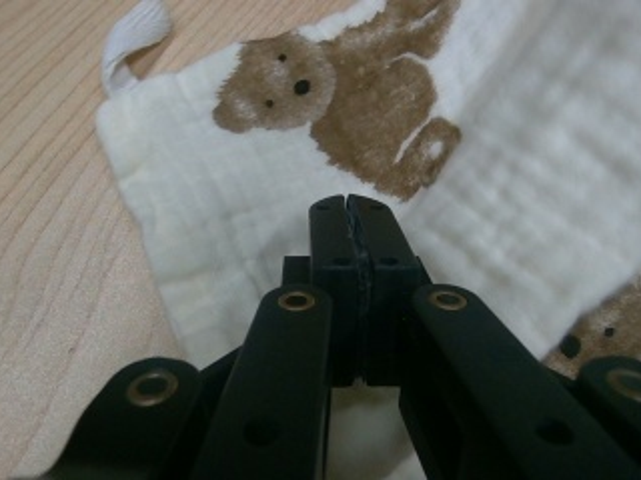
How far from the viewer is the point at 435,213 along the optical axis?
104mm

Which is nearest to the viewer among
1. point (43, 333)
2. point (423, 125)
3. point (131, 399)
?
point (131, 399)

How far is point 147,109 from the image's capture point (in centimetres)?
12.2

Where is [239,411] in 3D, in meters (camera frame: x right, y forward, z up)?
(-0.010, 0.053, -0.021)

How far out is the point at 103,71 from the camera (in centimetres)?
12.4

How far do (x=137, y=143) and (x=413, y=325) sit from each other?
9.0cm

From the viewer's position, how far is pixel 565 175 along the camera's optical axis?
0.103 metres

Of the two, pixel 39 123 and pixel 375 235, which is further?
pixel 39 123

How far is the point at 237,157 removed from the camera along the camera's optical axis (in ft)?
0.391

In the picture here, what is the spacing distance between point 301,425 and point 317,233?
45 mm

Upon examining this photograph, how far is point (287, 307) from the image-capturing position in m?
0.073

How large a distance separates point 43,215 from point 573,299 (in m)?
0.131

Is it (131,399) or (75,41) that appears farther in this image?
(75,41)

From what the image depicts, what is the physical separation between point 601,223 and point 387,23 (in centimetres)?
8.4

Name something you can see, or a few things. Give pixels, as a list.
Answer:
- flat cloth (531,131)

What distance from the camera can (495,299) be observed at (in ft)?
0.322

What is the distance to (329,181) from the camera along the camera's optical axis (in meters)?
0.119

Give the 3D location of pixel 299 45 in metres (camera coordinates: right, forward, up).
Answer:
(-0.006, 0.130, 0.059)
